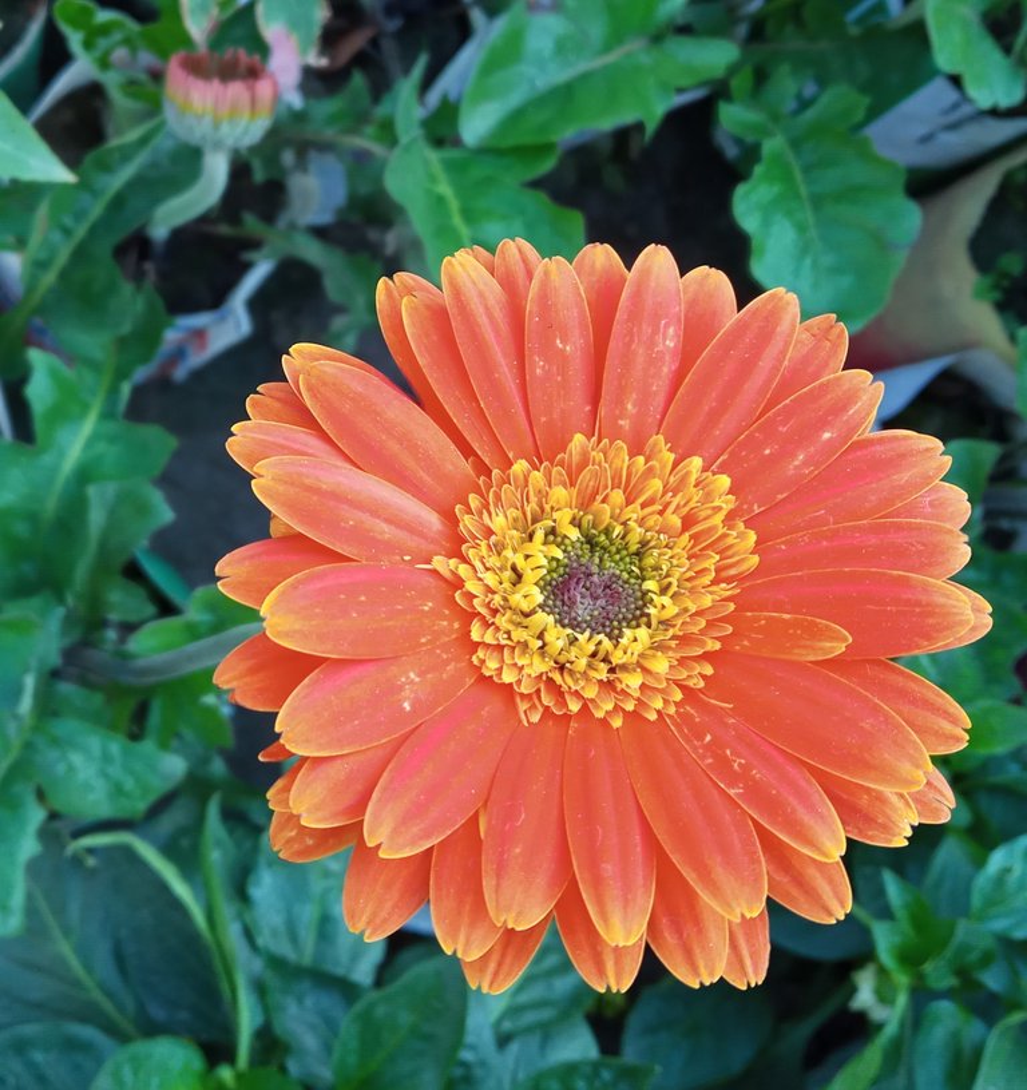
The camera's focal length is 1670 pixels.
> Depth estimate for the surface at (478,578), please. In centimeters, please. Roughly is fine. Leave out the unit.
21
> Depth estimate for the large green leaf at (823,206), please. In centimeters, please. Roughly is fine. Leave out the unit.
28
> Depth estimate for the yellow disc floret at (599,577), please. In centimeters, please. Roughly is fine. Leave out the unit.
23
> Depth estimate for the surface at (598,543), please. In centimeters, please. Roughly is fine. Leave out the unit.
23
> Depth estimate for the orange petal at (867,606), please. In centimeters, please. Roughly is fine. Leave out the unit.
20
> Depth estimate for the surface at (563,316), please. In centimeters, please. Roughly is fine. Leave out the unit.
20
